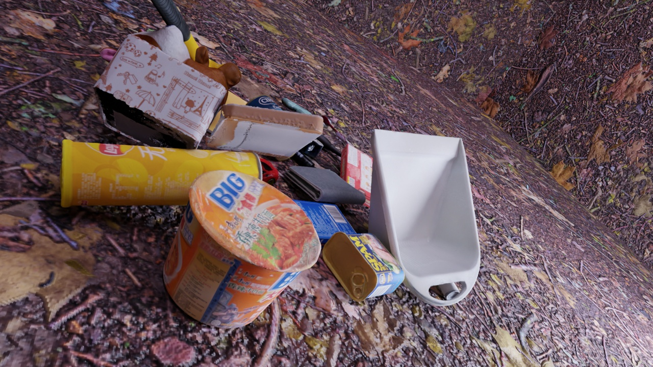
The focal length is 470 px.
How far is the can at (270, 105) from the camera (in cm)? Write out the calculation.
Edges: (257, 96), (290, 157)
Physical size across the view ≈ 13.0 cm
Size in pixels = √((290 - 257)² + (157 - 96)²) = 69 px
Distance from the camera = focal length · physical size / size in pixels = 470 · 13.0 / 69 = 88.6 cm
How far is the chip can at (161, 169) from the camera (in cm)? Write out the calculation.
Edges: (60, 173), (261, 173)
Physical size across the view ≈ 23.2 cm
Size in pixels = 261 - 60 = 201 px
Distance from the camera = focal length · physical size / size in pixels = 470 · 23.2 / 201 = 54.2 cm
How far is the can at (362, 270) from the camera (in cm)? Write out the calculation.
Edges: (336, 232), (386, 294)
Physical size across the view ≈ 11.7 cm
Size in pixels = √((386 - 336)² + (294 - 232)²) = 80 px
Distance from the camera = focal length · physical size / size in pixels = 470 · 11.7 / 80 = 68.7 cm
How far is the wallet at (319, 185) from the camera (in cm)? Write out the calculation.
Edges: (288, 182), (362, 192)
Physical size across the view ≈ 13.3 cm
Size in pixels = √((362 - 288)² + (192 - 182)²) = 75 px
Distance from the camera = focal length · physical size / size in pixels = 470 · 13.3 / 75 = 83.3 cm
